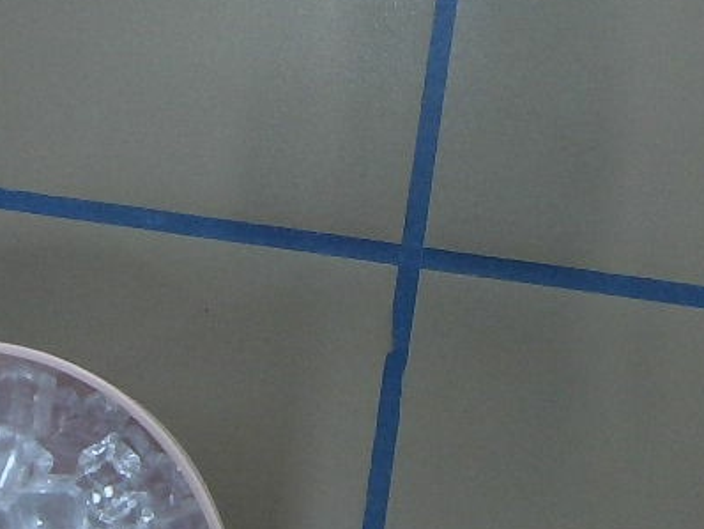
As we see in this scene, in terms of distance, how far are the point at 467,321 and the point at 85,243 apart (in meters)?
0.182

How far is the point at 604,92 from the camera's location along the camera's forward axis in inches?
15.16

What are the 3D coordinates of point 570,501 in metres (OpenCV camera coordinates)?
(0.097, 0.105, 0.371)

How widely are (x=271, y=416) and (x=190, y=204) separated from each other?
4.16 inches

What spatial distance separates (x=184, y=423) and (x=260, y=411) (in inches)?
1.38

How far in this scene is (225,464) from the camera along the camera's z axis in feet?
1.225

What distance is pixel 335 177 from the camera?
38.3cm

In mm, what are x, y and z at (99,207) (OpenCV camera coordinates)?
(-119, -27, 383)

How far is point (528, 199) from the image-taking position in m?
0.382

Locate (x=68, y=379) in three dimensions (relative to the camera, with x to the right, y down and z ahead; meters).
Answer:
(-0.112, 0.045, 0.323)

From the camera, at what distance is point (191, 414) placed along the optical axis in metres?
0.375

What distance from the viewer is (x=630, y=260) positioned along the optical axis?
0.379 metres

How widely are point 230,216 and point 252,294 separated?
38 mm

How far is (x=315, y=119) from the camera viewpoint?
0.386 metres

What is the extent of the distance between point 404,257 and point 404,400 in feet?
0.214

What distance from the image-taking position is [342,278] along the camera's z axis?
38.0 centimetres

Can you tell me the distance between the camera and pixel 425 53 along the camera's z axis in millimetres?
388

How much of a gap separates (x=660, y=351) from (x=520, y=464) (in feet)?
0.267
